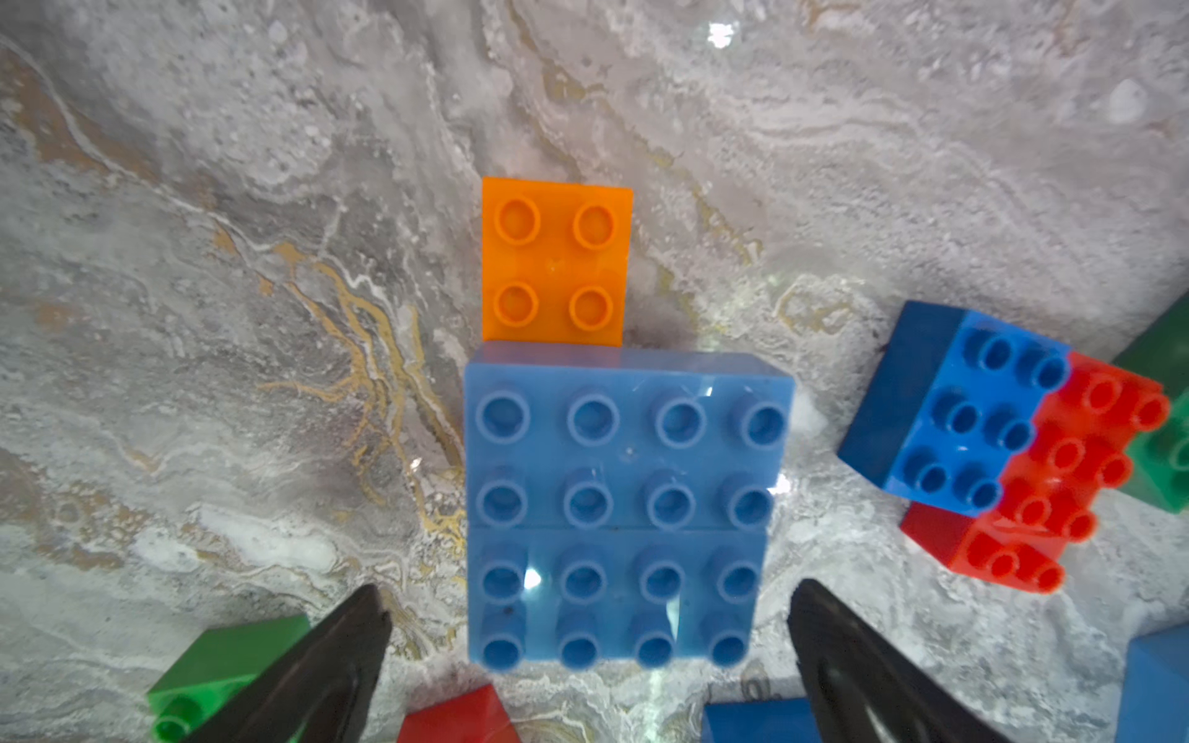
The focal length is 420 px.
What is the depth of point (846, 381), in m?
0.123
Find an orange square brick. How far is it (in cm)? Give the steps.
Position in the image: (557, 261)
Endpoints: (482, 258), (627, 265)
Span in pixels = sqrt((627 - 482)**2 + (265 - 258)**2) = 145 px
True span ~ 3.1 cm
Distance from the camera = focal length * true span / span in pixels = 420 * 3.1 / 145 = 9.0 cm
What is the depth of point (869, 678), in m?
0.069
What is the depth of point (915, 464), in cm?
10.8
